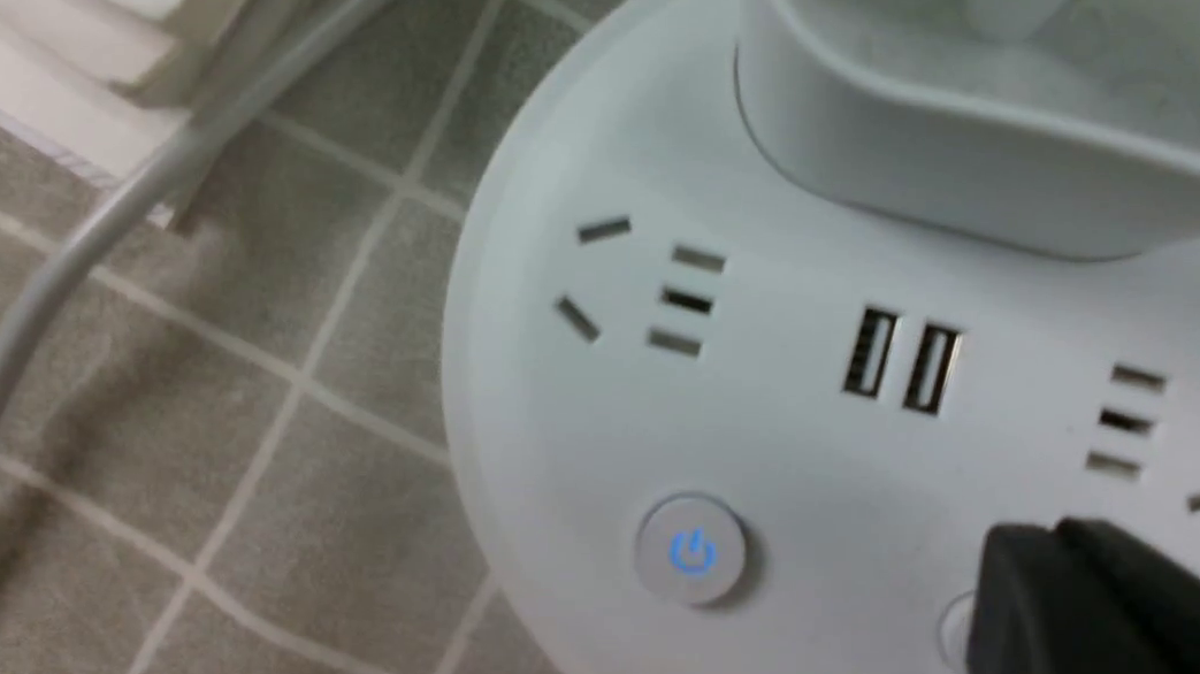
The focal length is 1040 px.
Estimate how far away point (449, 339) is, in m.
0.160
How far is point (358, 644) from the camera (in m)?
0.183
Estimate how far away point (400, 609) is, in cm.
18.3
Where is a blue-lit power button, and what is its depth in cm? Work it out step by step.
Location: (692, 538)
Opposite edges: (690, 495), (690, 604)
Span in the image = 604 − 495 = 109 px
Physical span ≈ 1.6 cm
Depth = focal length × physical span ÷ span in the image = 1040 × 1.6 ÷ 109 = 15.3 cm
